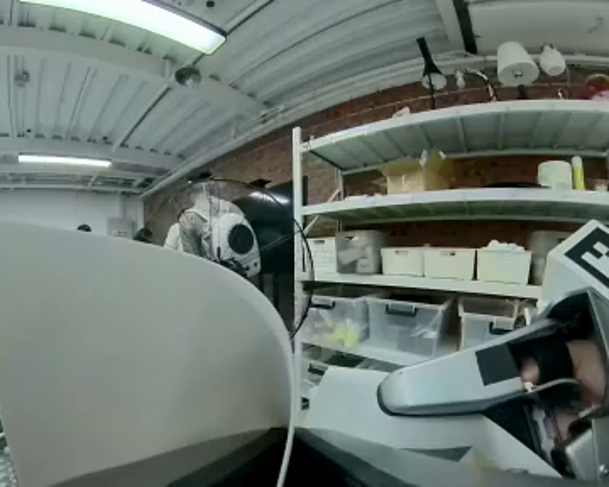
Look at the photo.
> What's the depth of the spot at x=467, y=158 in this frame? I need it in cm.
171.7 cm
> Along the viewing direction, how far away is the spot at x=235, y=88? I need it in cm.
263.6 cm
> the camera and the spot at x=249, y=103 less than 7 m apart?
Yep
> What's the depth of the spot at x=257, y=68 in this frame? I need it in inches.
92.3 in
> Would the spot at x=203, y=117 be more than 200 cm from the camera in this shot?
Yep
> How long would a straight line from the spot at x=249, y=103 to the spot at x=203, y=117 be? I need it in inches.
29.8 in
